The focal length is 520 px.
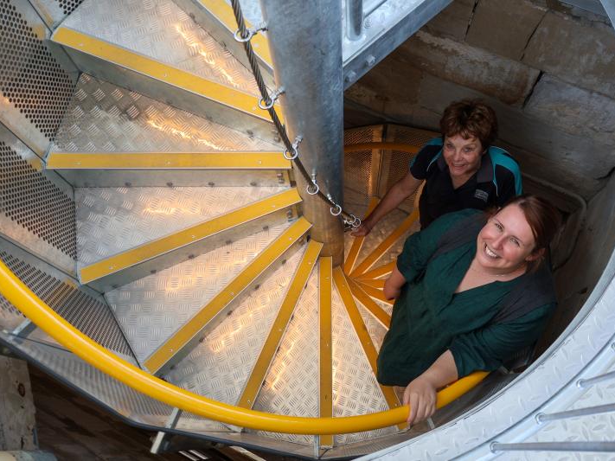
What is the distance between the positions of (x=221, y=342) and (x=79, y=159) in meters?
1.43

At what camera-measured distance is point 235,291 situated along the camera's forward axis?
10.6 ft

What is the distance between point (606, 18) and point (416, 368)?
221 cm

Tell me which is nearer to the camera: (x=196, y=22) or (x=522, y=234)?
(x=522, y=234)

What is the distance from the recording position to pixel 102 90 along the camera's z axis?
3297 millimetres

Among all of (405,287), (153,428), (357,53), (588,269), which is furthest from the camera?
(588,269)

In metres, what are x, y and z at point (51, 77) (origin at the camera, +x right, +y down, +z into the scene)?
(-1.52, -0.91, 3.11)

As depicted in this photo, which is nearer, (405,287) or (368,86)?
(405,287)

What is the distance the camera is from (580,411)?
1.52 metres

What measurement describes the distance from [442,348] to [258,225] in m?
1.43

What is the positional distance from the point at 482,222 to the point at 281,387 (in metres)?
1.78

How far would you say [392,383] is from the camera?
10.3 feet

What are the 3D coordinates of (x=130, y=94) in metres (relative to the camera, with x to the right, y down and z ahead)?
(-1.11, -0.85, 3.29)

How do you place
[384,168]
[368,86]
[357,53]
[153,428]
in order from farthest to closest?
1. [384,168]
2. [368,86]
3. [153,428]
4. [357,53]

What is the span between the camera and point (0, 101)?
281 centimetres

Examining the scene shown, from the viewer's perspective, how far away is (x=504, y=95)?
144 inches

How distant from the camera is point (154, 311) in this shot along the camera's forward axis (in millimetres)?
3244

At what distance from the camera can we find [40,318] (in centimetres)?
191

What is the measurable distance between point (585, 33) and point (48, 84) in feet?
10.3

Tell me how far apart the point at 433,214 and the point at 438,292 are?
0.99 m

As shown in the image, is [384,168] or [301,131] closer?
[301,131]

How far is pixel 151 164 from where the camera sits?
3.10 meters

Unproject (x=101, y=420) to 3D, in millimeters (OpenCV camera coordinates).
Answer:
(-1376, 1273, 3507)
